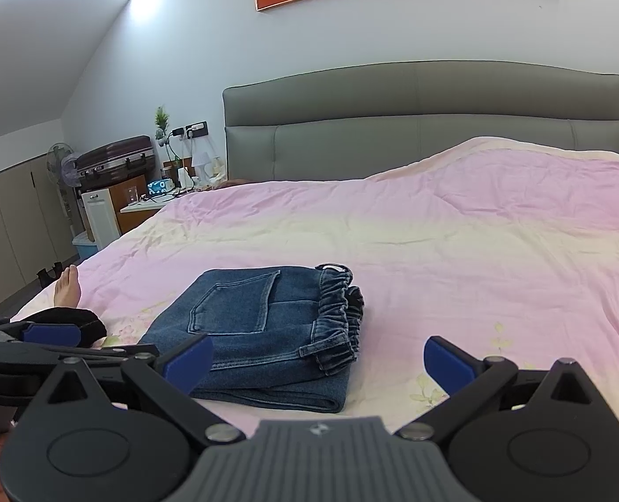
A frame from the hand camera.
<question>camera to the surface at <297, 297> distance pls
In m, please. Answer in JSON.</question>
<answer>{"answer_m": 0.513}</answer>
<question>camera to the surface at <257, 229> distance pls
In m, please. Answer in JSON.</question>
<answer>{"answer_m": 0.929}</answer>
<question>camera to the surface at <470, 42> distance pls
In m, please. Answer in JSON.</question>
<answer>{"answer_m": 1.095}</answer>
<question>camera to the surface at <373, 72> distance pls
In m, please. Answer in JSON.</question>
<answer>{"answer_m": 1.255}</answer>
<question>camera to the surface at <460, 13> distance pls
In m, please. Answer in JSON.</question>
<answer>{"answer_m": 1.051}</answer>
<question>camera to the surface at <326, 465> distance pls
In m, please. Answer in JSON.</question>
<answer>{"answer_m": 0.046}</answer>
